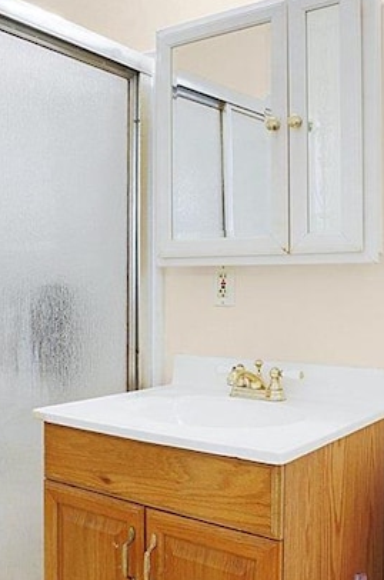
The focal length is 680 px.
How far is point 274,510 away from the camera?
1.28 meters

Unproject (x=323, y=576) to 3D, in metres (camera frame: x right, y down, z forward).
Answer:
(0.28, 0.59, 1.40)

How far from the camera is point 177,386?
2.09 metres

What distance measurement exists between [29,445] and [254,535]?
0.79 meters

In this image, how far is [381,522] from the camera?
164 centimetres

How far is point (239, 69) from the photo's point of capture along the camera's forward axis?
1.82 metres

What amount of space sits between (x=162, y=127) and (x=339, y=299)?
0.73 meters

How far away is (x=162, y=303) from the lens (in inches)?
85.1

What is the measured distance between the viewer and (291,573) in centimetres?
130

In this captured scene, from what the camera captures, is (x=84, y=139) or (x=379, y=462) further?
(x=84, y=139)

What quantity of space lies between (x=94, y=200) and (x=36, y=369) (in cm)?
52

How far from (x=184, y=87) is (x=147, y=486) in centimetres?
110

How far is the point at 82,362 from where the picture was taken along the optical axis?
2013 mm

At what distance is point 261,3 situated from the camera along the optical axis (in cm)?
175

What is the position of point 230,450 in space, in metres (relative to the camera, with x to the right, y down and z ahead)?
(0.08, 0.31, 1.33)

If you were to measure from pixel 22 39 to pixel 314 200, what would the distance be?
0.89 m

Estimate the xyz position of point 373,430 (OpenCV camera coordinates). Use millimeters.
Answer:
(440, 338, 1602)

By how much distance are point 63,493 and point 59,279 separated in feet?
1.91

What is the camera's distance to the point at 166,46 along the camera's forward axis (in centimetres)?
197

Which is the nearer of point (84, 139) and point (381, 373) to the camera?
point (381, 373)
